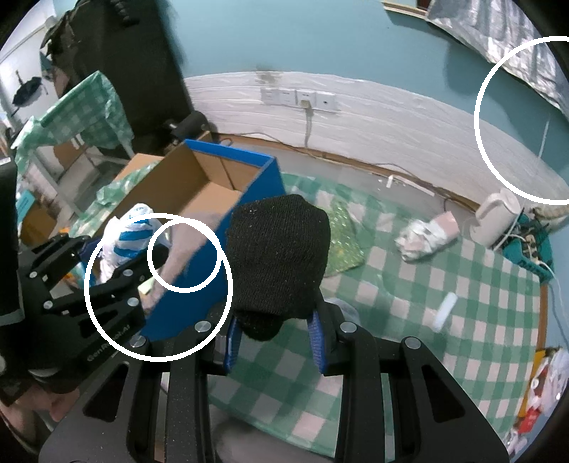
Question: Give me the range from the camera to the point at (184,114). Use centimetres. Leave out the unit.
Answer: 105.4

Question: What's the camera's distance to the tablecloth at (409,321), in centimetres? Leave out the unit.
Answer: 26.0

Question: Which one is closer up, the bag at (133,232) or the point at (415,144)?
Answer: bag at (133,232)

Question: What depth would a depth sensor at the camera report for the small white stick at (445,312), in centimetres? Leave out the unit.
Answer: 24.3

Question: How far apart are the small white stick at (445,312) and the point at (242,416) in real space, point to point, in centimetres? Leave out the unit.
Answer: 32.1

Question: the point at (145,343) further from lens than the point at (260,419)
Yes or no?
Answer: No

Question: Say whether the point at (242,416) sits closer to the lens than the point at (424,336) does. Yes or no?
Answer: Yes

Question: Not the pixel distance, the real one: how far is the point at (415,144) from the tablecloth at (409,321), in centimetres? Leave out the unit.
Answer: 72.5

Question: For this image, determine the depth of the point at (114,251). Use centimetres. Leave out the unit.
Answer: 12.8

